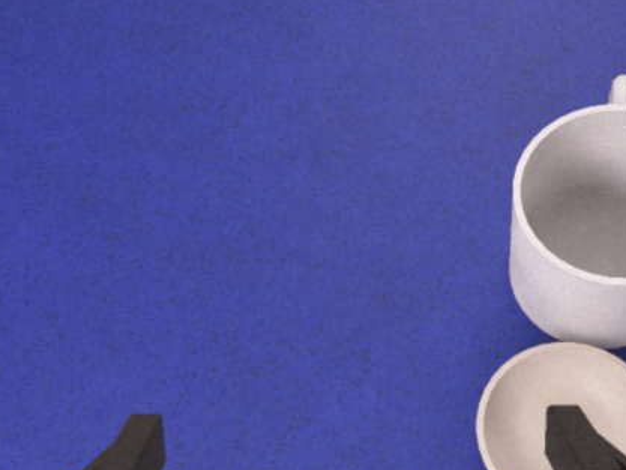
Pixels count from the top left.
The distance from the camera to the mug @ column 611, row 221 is 43.4 centimetres.
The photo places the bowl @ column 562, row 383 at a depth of 40.0 centimetres.
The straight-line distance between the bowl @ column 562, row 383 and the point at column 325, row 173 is 18.1 centimetres.
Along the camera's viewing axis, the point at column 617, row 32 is 48.9 centimetres out.
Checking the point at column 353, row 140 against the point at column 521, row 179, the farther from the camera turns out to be the point at column 353, row 140.
